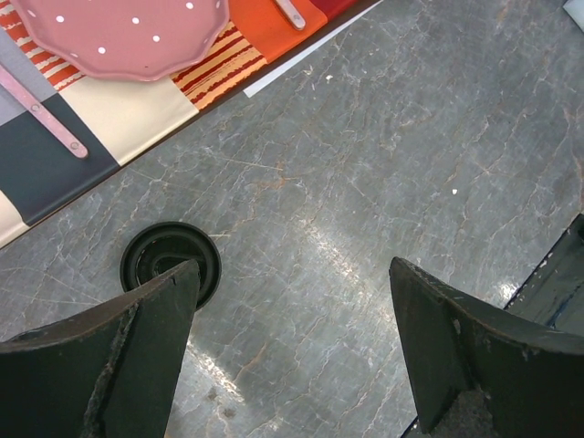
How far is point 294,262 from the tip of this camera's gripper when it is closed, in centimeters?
23.1

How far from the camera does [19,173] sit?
0.319 m

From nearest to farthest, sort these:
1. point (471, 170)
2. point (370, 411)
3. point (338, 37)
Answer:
1. point (370, 411)
2. point (338, 37)
3. point (471, 170)

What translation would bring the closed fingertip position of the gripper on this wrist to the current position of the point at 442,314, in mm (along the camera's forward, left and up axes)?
(-54, -40, -6)

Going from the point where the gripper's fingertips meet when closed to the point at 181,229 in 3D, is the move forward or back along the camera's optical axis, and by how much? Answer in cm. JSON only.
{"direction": "forward", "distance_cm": 18.8}

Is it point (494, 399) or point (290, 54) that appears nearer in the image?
point (494, 399)

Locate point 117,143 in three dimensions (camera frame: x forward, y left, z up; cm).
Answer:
(34.0, 17.2, 7.3)

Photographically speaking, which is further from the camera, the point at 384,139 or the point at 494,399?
the point at 384,139

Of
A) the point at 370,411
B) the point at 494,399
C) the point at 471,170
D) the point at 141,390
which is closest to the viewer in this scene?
the point at 494,399

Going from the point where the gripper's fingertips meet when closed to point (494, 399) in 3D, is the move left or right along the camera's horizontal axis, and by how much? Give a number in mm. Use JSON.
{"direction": "right", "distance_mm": 41}

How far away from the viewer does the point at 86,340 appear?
2.77 inches

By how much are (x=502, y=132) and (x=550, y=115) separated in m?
0.090

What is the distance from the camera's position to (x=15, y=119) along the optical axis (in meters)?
0.322

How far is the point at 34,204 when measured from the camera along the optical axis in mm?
318

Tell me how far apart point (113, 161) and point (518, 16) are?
1.805ft

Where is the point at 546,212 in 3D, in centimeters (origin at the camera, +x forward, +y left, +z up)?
(47.0, -33.0, 1.1)

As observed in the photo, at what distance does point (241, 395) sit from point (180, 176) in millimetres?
226

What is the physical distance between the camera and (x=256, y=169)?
377 millimetres

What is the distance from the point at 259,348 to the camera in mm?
362

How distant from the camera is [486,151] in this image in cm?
45.4

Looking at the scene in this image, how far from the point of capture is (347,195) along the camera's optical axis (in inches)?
15.76

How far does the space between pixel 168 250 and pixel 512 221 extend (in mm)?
415

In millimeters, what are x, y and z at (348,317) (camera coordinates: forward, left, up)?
(389, -55, -105)

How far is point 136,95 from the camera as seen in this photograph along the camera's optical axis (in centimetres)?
34.9

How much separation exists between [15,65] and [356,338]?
42.6cm

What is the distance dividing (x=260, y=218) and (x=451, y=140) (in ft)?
0.847

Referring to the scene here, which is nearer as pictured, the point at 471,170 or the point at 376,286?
the point at 376,286
